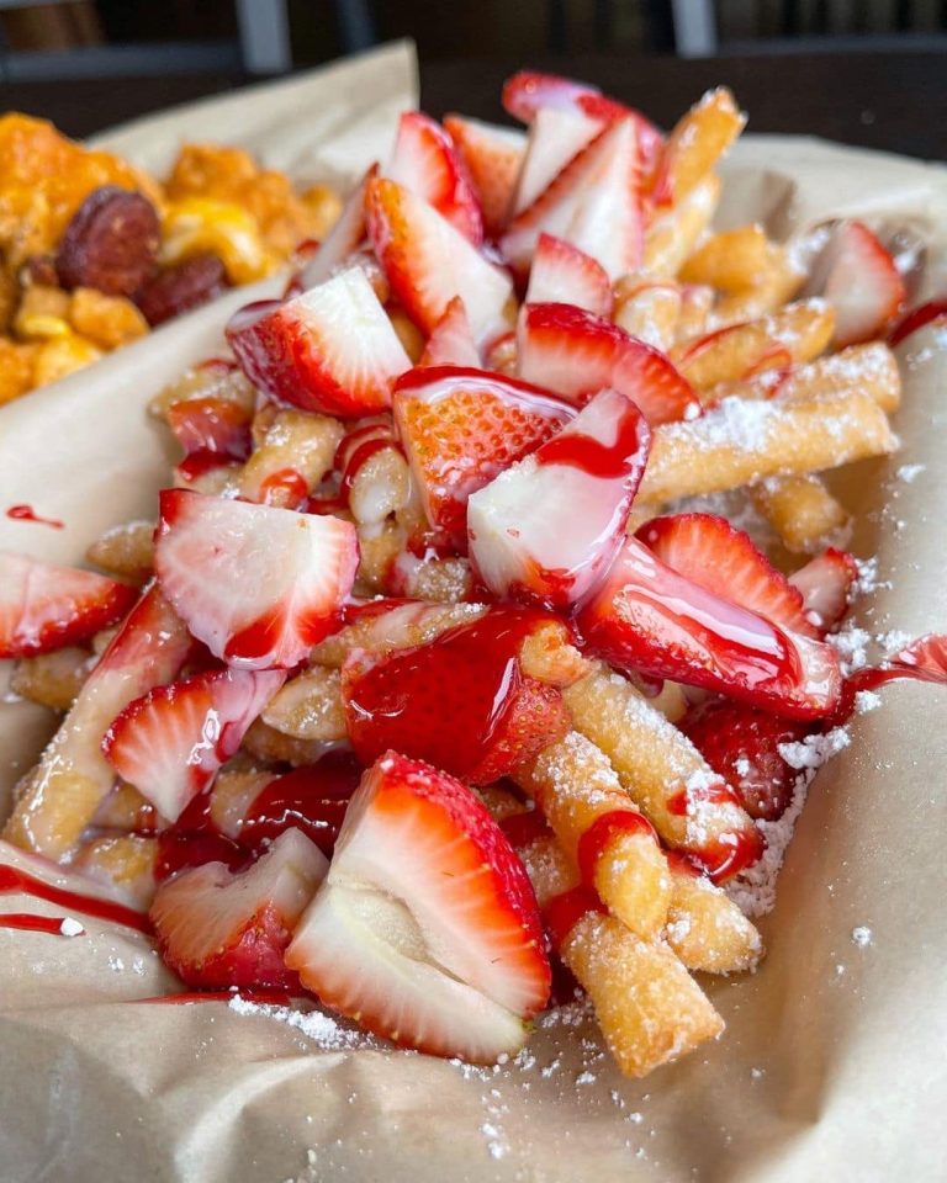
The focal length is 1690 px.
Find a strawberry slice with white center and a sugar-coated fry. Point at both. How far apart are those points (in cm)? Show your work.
Strawberry slice with white center: pixel (424, 921), depth ≈ 19.5 cm
Sugar-coated fry: pixel (617, 965), depth ≈ 19.3 cm
Difference in the image plane ≈ 2.3 cm
Depth difference = 19.5 - 19.3 = 0.2 cm
Distance = √(difference in the image plane² + depth difference²) = √(2.3² + 0.2²) = 2.3 cm
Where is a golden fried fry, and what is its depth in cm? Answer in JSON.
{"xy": [762, 444], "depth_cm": 24.2}
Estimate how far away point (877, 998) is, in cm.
18.8
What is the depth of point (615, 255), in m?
0.276
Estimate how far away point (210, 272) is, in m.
0.341
